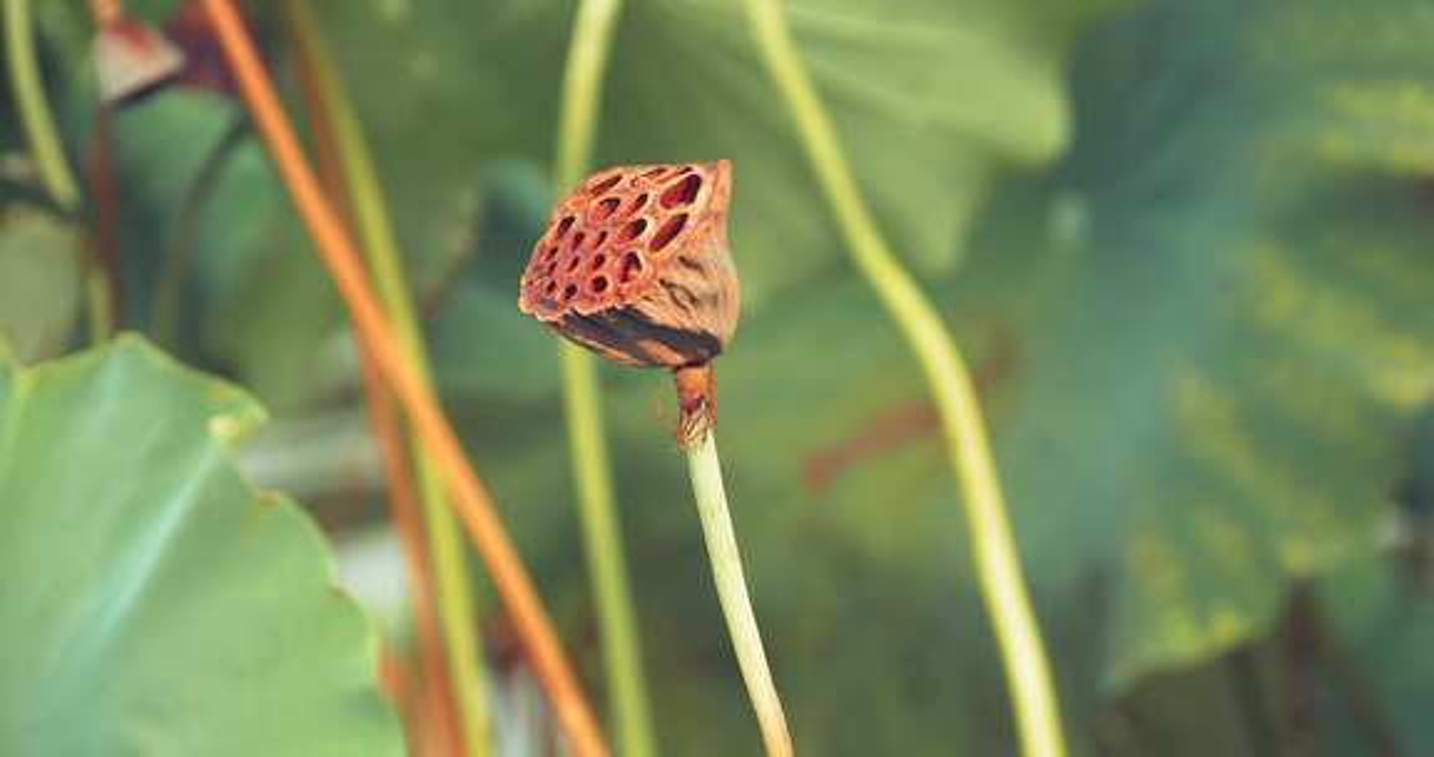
Measured across, the dried lotus seed pod at pixel (641, 265) comes to 8.3cm.
